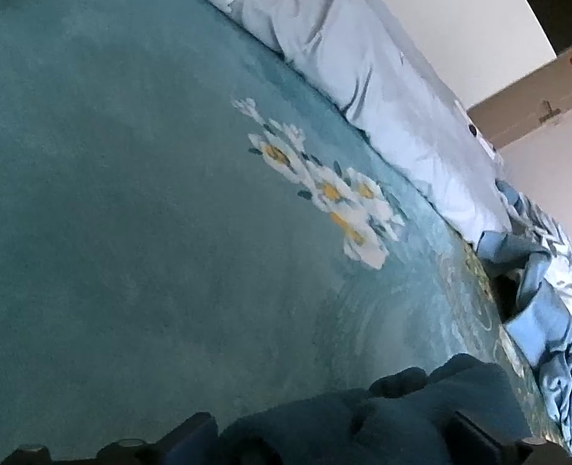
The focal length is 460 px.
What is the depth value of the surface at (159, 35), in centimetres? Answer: That's 32.4cm.
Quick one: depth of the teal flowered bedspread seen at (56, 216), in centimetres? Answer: Its depth is about 17.7cm.
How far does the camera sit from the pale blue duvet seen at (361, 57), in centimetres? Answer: About 49.9cm from the camera.
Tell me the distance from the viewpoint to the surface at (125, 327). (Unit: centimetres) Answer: Depth: 17.4cm.
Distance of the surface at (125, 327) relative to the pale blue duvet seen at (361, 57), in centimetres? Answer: approx 43.0cm
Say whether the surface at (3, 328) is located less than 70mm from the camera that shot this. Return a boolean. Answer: false
